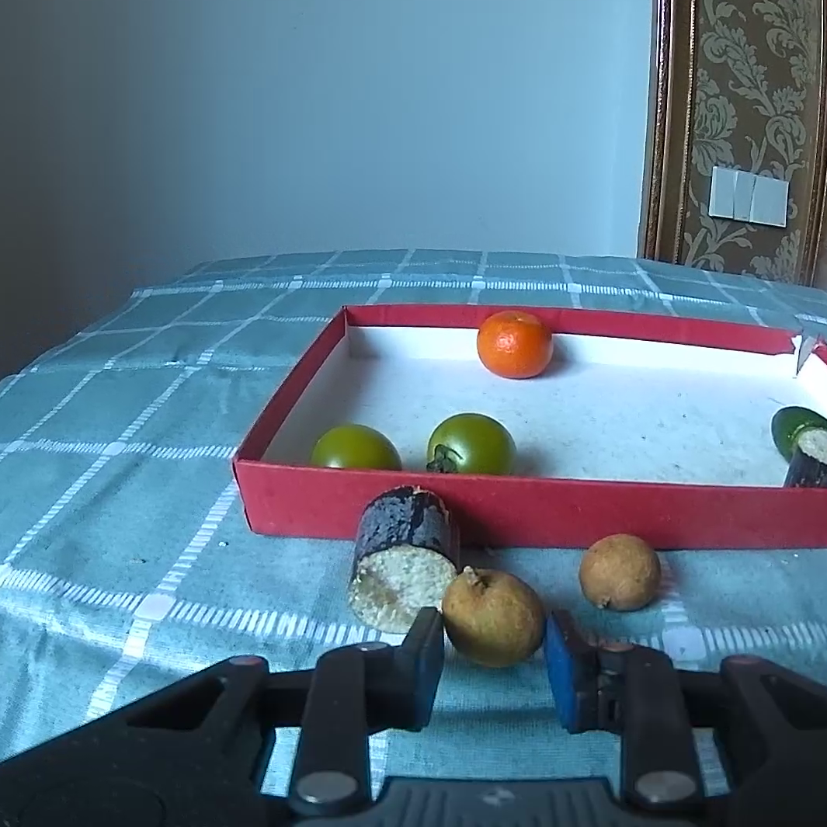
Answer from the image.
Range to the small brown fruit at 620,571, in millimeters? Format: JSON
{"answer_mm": 178}
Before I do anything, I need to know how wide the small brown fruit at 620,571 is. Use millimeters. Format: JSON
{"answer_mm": 27}
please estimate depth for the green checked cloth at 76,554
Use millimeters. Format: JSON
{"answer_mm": 193}
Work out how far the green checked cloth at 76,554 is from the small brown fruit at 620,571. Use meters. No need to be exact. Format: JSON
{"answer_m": 0.21}
